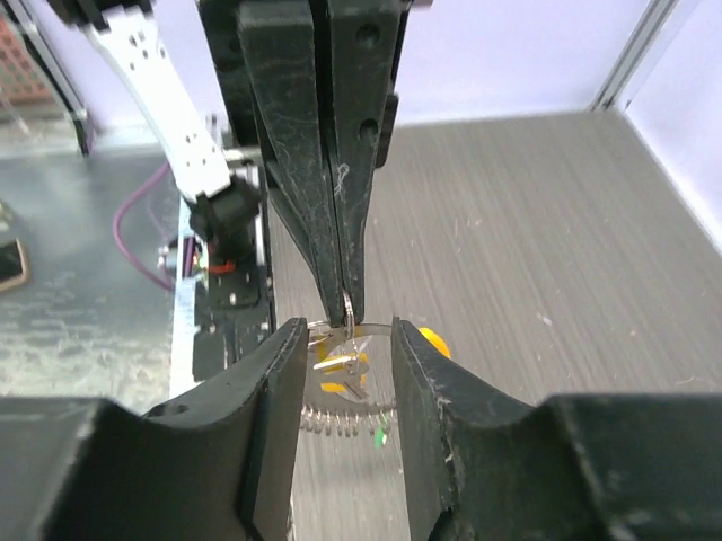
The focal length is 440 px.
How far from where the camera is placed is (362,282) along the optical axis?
0.19m

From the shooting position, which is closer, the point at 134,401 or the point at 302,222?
the point at 302,222

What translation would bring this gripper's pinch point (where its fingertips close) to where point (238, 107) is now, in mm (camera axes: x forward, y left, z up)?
(23, 43, 83)

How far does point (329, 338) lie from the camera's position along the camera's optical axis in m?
0.19

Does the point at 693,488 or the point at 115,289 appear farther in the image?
the point at 115,289

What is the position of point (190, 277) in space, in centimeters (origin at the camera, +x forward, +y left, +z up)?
(63.8, 23.8, -0.3)

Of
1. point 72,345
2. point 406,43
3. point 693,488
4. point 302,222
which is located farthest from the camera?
point 406,43

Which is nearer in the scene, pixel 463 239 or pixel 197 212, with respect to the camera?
pixel 197 212

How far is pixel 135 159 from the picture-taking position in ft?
2.50

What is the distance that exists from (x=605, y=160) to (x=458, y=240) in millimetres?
349

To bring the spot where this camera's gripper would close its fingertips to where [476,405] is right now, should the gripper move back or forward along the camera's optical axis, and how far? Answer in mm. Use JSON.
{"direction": "back", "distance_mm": 74}

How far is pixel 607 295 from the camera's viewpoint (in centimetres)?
64.6

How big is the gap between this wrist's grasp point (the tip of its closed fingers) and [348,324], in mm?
40

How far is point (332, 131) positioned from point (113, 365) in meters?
0.53

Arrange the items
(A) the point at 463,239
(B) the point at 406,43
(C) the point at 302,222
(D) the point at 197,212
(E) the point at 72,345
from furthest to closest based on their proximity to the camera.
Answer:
1. (B) the point at 406,43
2. (A) the point at 463,239
3. (E) the point at 72,345
4. (D) the point at 197,212
5. (C) the point at 302,222

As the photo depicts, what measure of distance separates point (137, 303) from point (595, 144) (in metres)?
0.83

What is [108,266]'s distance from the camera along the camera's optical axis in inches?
25.33

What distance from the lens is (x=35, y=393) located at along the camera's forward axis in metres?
0.54

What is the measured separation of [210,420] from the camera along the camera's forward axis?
0.06m

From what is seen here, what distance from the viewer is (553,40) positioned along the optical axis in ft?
2.61

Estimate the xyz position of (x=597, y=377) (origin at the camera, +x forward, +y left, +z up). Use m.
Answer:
(0.579, -0.319, -0.134)

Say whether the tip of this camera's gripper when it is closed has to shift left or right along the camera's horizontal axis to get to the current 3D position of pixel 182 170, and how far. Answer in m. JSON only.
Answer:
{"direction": "left", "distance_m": 0.195}

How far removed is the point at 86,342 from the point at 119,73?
0.34 m

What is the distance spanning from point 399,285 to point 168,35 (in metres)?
0.52

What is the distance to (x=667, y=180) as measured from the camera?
2.549ft

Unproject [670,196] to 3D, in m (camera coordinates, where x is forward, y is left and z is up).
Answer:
(0.757, -0.545, 0.136)

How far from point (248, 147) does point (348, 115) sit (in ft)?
0.23
